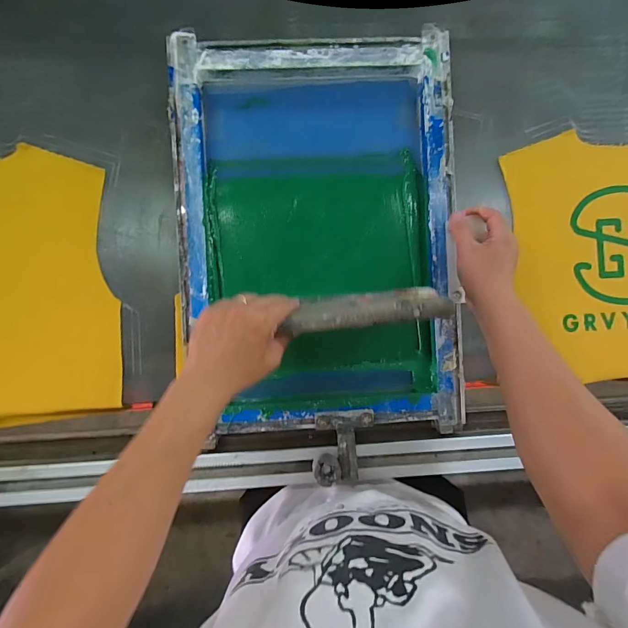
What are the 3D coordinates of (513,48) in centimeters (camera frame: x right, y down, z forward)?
(31.7, -42.3, 57.9)

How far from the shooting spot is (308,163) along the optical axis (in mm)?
553

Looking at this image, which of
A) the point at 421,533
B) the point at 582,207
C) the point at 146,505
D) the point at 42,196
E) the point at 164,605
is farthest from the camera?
the point at 164,605

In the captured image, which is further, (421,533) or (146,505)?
(421,533)

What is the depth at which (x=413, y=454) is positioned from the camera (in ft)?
1.802

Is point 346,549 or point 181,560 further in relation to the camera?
point 181,560

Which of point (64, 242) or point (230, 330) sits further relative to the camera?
point (64, 242)

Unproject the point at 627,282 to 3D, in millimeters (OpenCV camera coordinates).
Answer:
(498, -50, 578)

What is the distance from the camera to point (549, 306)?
0.576 m

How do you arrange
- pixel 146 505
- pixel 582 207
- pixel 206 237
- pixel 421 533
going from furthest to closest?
pixel 582 207 > pixel 206 237 > pixel 421 533 > pixel 146 505

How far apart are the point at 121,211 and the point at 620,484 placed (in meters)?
0.648

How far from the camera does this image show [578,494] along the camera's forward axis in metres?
0.295

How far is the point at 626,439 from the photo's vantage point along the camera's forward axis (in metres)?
0.307

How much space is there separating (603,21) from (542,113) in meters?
0.191

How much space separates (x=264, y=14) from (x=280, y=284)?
0.447 metres

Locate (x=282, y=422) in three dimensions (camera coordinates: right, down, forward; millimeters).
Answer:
(-45, 156, 524)

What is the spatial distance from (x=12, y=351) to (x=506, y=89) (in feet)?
3.417

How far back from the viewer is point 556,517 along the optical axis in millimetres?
313

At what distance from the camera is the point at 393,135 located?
565 millimetres

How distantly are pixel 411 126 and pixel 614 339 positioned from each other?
45.9cm

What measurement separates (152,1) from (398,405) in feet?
2.455

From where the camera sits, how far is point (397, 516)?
1.249 feet

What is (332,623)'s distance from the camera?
259 mm
